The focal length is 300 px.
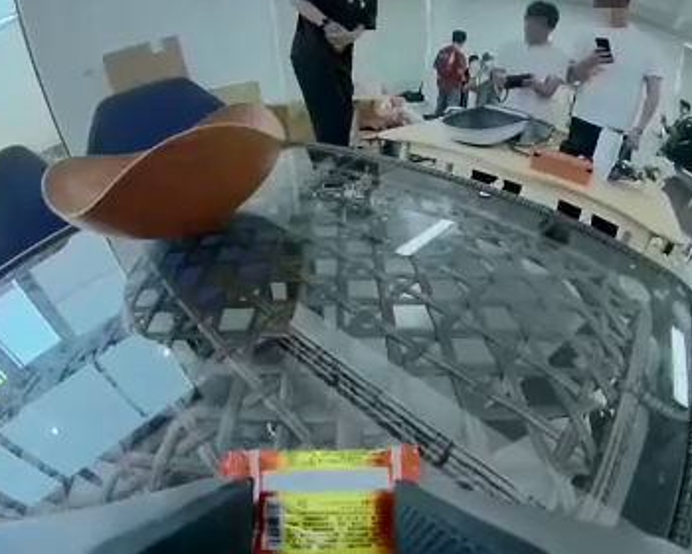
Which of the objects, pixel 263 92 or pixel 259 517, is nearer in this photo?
pixel 259 517

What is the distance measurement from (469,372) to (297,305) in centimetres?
11.8

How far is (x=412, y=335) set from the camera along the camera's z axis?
0.583 ft

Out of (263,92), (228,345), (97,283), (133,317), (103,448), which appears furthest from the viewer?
(263,92)

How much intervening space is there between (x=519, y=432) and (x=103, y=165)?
44.7 centimetres

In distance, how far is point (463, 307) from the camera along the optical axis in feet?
0.643

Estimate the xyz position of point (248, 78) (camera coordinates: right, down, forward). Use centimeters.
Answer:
(-102.2, -224.4, 304.2)

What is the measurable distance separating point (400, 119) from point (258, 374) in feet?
14.112

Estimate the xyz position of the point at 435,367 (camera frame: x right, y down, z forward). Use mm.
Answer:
(51, 48, 157)

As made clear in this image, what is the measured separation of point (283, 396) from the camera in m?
0.144

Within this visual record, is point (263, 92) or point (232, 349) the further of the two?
point (263, 92)

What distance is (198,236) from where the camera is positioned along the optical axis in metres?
0.299

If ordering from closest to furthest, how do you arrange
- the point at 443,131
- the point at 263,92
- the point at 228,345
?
the point at 228,345, the point at 443,131, the point at 263,92

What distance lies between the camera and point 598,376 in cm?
14.5

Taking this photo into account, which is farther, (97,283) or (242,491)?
(97,283)

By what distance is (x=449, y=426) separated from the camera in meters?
0.127

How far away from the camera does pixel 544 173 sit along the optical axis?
3.623 feet

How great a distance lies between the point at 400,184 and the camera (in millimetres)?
369

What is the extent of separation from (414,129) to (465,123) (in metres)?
0.284

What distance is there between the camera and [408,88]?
5.056 metres

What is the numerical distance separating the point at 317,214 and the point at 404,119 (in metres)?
4.157

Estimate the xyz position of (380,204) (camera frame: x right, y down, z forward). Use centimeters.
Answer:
(3.7, -7.8, 32.8)

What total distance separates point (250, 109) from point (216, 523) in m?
0.390
